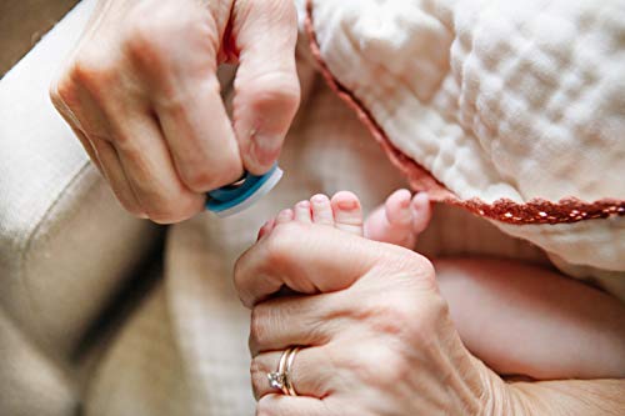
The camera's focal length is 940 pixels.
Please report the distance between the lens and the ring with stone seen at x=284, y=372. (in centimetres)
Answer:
38 centimetres
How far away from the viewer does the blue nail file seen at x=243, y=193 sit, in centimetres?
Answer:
36 centimetres
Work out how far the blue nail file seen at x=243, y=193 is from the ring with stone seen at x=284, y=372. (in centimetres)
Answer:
8 centimetres
